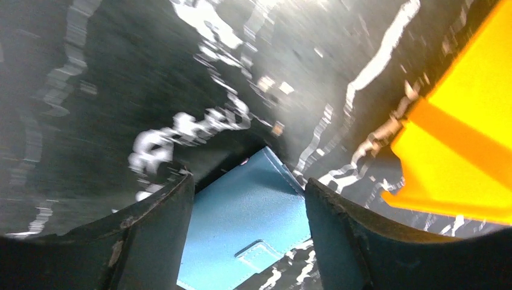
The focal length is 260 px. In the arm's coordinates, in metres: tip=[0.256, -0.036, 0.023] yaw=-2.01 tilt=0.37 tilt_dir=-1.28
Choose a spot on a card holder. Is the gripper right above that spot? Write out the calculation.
Card holder: at (249, 226)
Spot straight below the gripper: (247, 178)
Error right in the picture ≈ -0.001 m
Error up in the picture ≈ -0.028 m
Picture right, in the arm's axes = (cos(yaw), sin(yaw)) = (cos(-2.01), sin(-2.01)) = (-0.425, -0.905)
Picture up, in the arm's axes = (-sin(yaw), cos(yaw)) = (0.905, -0.425)
Move = error right × picture right + error up × picture up = -0.001 × (-0.425, -0.905) + (-0.028) × (0.905, -0.425) = (-0.025, 0.013) m
Target = tip + move = (0.256, -0.036) + (-0.025, 0.013) = (0.231, -0.023) m
Distance to move = √((-0.025)² + 0.013²) = 0.028 m
Lined up (within 0.02 m)? 0.028 ≥ 0.02, so no
